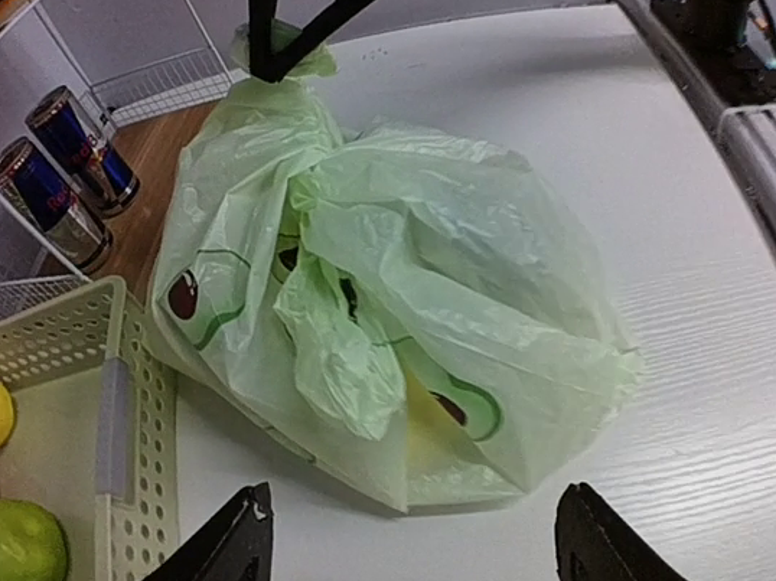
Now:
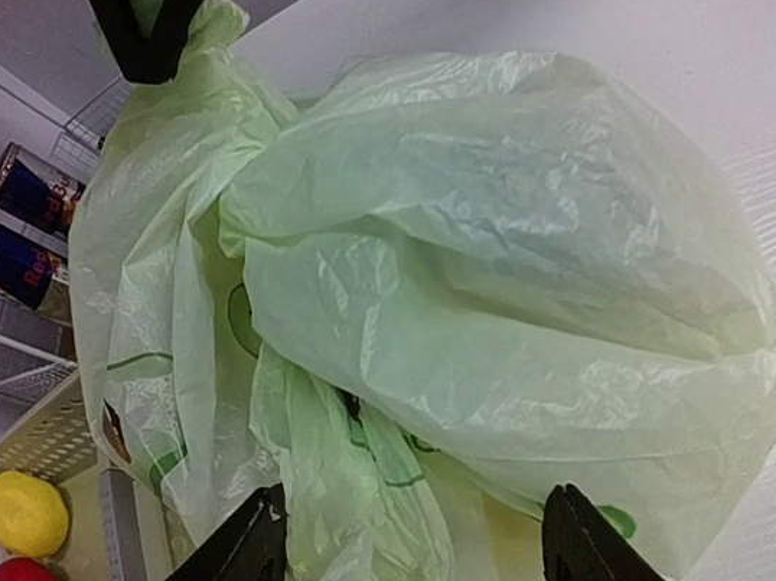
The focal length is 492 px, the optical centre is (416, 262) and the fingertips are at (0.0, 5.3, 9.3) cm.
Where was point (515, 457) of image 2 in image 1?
[444, 337]
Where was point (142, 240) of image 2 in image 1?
[243, 182]
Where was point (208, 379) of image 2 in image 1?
[265, 274]
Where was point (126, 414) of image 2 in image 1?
[203, 282]
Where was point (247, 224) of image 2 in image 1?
[320, 190]
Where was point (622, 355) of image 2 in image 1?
[507, 309]
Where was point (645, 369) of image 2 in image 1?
[519, 319]
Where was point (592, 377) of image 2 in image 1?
[490, 313]
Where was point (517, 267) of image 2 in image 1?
[462, 246]
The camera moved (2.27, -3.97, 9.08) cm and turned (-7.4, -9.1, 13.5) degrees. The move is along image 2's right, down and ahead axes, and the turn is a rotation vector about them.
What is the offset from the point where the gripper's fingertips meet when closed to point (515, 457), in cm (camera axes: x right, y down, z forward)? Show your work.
Same point in image 1: (444, 337)
Lens distortion: large, but it mostly cancels out here
Corrected for the turn = (444, 337) rotated by (7.4, 9.1, -13.5) degrees = (532, 256)
Disparity in y = 256 - 457 = -201 px
Pixels from centre = 256 - 262 = -6 px
Depth = (focal length * move down - pixels from centre * move ahead) / disparity = (492 * (-3.97) - (-6) * 9.08) / (-201) = (-1953.24 - (-54.48)) / (-201) = -1898.76 / (-201) = 9.4 cm
Right of the camera ≈ 2.0 cm
Down from the camera ≈ 4.0 cm
From the fingertips = (right, down, depth) - fingertips = (2.0, 4.0, 9.4) - (0.0, 5.3, 9.3) = (2.0, -1.3, 0.1) cm
Between the fingers? maybe
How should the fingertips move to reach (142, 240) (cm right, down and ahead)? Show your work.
Same point in image 1: (243, 182)
Lens distortion: too large to triangulate
Estimated depth ≈ 12.3 cm
Right of the camera ≈ -7.7 cm
Down from the camera ≈ -0.6 cm
From the fingertips = (right, down, depth) - fingertips = (-7.7, -0.6, 12.3) - (0.0, 5.3, 9.3) = (-7.7, -5.9, 3.0) cm
Between the fingers? no
